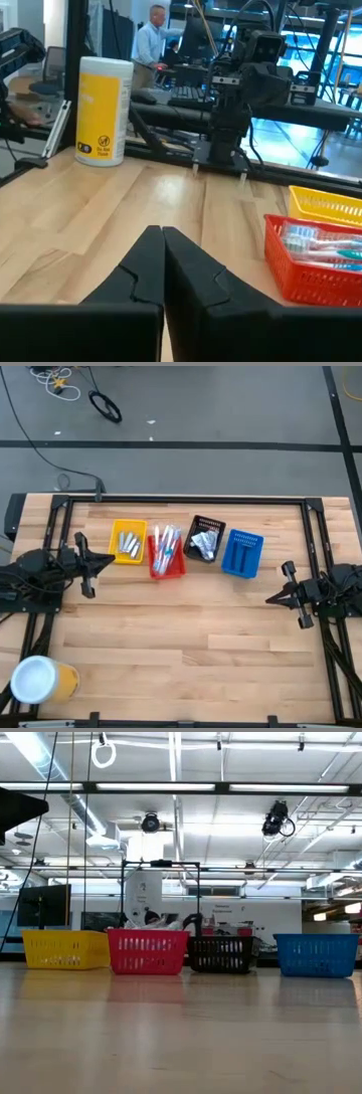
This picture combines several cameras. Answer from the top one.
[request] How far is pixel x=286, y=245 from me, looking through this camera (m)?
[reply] Depth: 0.417m.
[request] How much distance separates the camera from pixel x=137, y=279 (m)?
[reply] The depth is 0.067m.
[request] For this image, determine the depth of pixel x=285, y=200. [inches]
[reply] 26.6in from the camera.
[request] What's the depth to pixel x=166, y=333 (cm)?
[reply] Looks like 30.0cm.
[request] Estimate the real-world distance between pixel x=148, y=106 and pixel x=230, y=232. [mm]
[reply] Best guess: 704mm.
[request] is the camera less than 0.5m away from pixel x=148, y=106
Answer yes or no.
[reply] no
